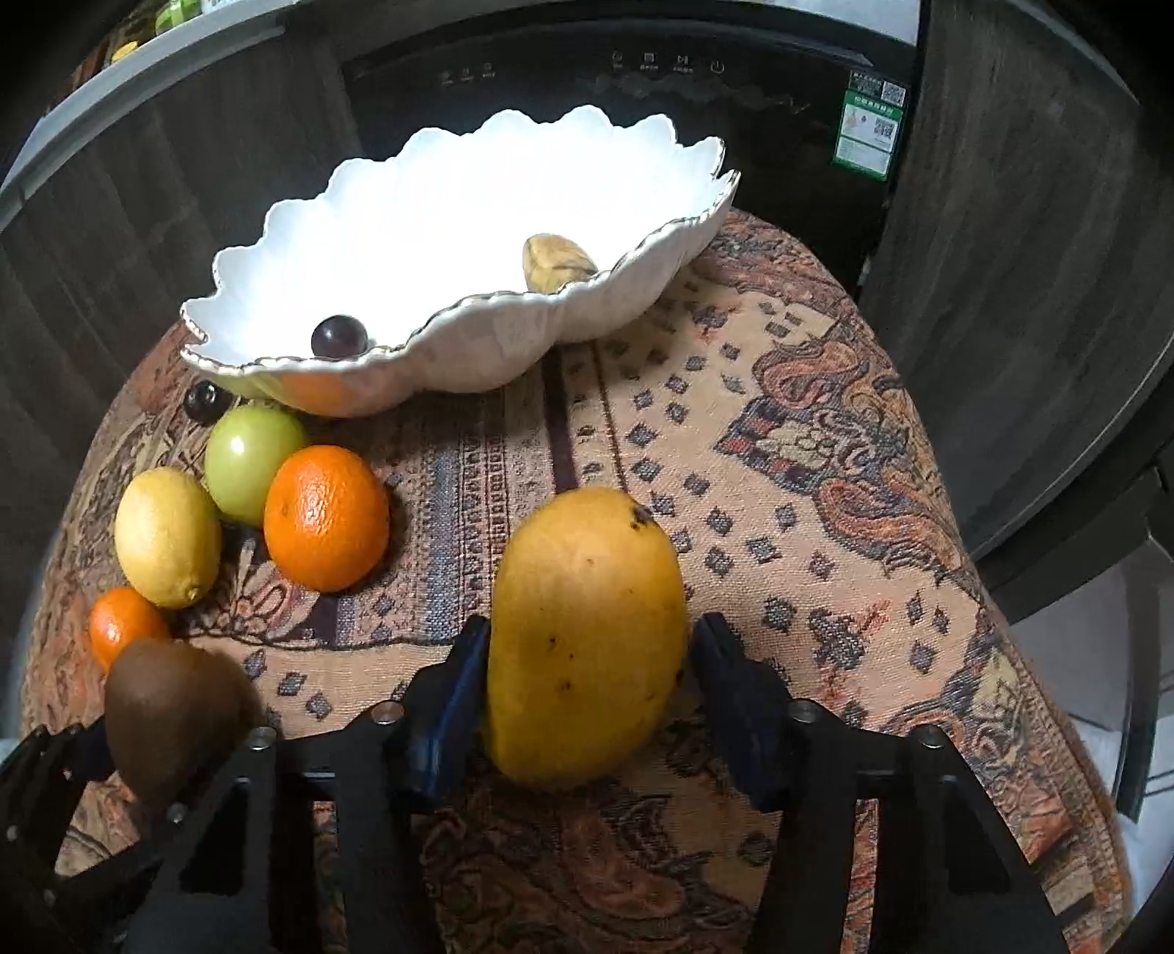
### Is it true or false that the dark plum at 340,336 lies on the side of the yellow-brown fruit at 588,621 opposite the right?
true

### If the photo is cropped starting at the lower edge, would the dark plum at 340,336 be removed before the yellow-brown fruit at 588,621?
no

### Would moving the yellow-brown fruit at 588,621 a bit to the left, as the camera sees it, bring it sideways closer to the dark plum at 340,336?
yes

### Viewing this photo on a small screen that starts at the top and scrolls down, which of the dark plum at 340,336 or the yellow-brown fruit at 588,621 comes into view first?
the dark plum

